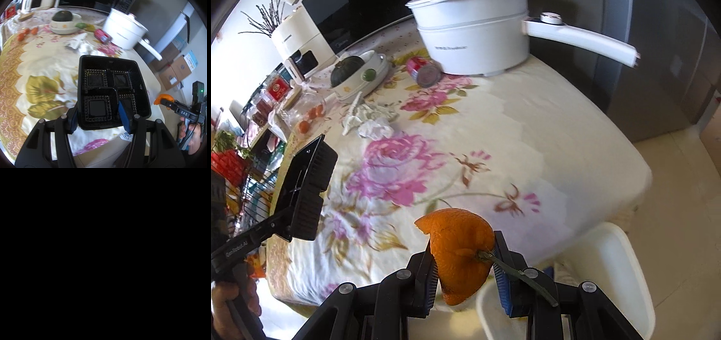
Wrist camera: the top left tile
Question: How far back from the lens is the black tray near (111, 82) (centimetres)? Just the number.
Answer: 12.9

Question: Assess if the point at (72, 66) is at a larger distance from the camera than the point at (109, 68). (yes/no)
Answer: yes

Question: Tell me which of the point at (72, 79) and the point at (159, 114) is more distant from the lens.
Answer: point at (159, 114)

Question: From where the camera sits, does the point at (153, 84) lie nearer than the point at (65, 43)? (yes/no)
Answer: no

Question: For this image, determine the depth of the point at (149, 26). Give it in centimetres. Just the number.
Answer: 40.4

